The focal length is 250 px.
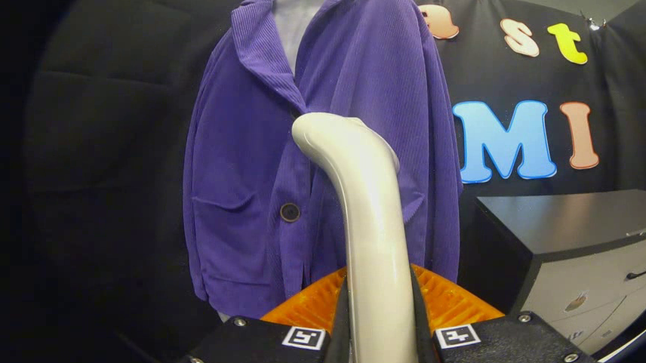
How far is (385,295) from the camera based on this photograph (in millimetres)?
98

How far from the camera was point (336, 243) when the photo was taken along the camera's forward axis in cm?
26.4

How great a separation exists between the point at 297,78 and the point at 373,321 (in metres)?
0.30

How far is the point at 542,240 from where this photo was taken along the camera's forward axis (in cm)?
18.2

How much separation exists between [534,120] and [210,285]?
1005 millimetres

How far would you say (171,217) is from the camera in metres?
0.77

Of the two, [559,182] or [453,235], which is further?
[559,182]

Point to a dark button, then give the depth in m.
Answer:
[290,212], 0.269 m

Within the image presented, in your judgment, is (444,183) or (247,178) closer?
(444,183)

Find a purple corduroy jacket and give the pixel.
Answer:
(374, 71)

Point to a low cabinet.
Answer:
[598,241]

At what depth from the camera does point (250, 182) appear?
12.14 inches

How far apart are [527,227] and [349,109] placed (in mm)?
281

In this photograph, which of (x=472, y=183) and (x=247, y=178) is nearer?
(x=247, y=178)

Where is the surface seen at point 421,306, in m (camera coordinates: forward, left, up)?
(0.087, -0.038, -0.063)

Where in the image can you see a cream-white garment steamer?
(372, 241)

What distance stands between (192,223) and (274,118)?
0.23m

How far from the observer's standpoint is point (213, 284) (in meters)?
0.30

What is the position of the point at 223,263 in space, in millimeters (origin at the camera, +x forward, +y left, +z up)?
(293, 136, -124)

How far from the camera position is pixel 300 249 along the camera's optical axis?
0.26 m

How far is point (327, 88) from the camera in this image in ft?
0.89
